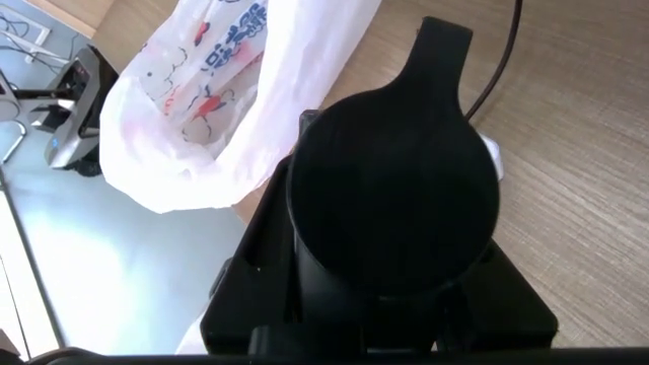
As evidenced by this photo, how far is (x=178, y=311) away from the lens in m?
1.364

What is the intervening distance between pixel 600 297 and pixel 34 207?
294.5 cm

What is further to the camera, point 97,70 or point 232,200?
point 97,70

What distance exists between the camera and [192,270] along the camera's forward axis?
1374mm

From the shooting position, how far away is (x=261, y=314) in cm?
7.1

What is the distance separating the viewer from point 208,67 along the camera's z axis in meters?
0.389

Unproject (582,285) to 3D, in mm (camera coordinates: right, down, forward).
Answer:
(168, 68, 215)

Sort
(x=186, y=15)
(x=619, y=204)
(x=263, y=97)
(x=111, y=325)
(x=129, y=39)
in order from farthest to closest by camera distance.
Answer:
(x=111, y=325) > (x=129, y=39) > (x=186, y=15) > (x=263, y=97) > (x=619, y=204)

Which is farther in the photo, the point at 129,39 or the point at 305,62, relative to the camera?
the point at 129,39

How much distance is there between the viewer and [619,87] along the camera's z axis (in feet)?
0.748

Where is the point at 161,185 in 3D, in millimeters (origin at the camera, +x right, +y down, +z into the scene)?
(-157, 3, 315)

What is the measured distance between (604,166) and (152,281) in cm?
165.1

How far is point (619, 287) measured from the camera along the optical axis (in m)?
0.206

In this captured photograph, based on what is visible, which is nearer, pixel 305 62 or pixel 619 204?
pixel 619 204

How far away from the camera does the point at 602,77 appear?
23.3 cm

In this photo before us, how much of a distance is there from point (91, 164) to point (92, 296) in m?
0.687

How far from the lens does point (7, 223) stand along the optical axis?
2156mm

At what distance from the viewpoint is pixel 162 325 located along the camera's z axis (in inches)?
54.93

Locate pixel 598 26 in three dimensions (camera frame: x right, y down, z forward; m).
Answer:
(0.200, -0.113, 0.241)

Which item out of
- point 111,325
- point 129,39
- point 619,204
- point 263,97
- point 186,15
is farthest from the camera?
point 111,325

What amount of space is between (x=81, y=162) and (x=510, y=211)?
6.703 ft

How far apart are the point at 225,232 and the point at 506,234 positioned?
1.212 metres

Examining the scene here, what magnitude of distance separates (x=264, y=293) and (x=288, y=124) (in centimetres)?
24.1
